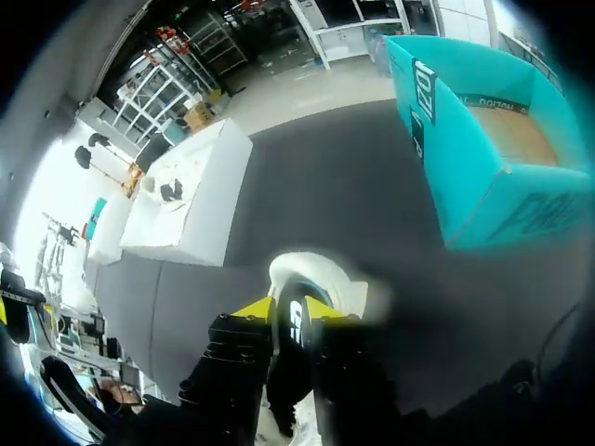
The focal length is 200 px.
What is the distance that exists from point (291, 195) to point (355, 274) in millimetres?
163

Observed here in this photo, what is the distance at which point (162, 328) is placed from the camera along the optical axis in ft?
1.114

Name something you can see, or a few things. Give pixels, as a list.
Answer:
- open teal box (465, 167)

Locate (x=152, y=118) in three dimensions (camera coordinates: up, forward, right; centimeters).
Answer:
(205.0, 268.0, -271.0)

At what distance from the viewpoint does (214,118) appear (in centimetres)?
268.1

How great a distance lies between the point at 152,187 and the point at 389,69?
216.5 centimetres

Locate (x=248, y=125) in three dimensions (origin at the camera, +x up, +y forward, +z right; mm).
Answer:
(1147, 2054, -502)

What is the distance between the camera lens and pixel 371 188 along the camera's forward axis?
0.262 metres

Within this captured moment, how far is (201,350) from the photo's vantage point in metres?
0.273

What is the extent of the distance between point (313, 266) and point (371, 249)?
12.7 centimetres

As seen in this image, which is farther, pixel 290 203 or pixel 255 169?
pixel 255 169

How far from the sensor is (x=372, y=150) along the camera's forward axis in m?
0.285

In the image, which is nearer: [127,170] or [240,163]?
[240,163]

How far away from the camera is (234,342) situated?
0.230ft

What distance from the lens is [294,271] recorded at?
5.50 inches

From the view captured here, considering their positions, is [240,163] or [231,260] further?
[240,163]

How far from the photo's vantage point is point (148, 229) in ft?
1.626

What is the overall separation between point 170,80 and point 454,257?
3519 millimetres
